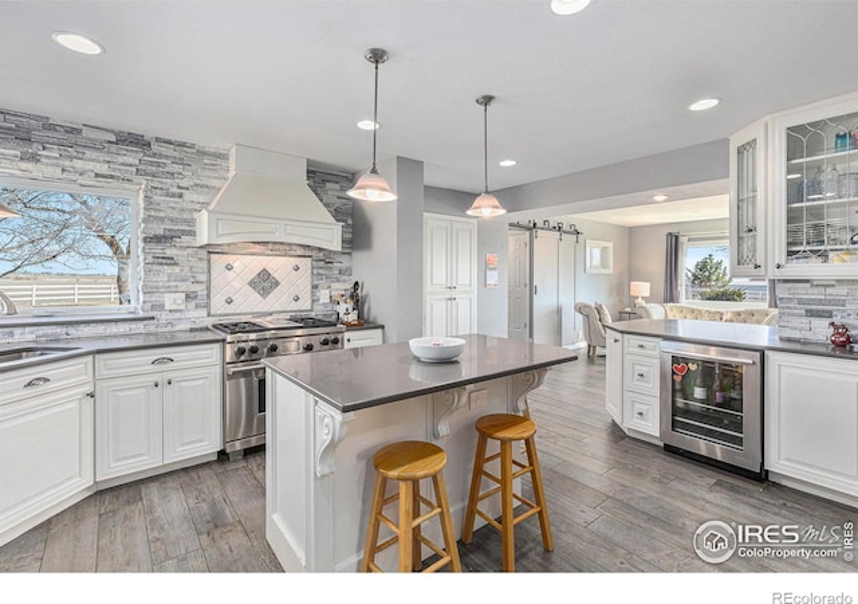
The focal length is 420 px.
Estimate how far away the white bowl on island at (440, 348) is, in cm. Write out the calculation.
Endpoints: (409, 350), (464, 350)
True size ≈ 26.8 cm
Apparent size = 464 − 409 = 55 px
Distance = focal length × true size ÷ apparent size = 420 × 26.8 ÷ 55 = 204.7 cm
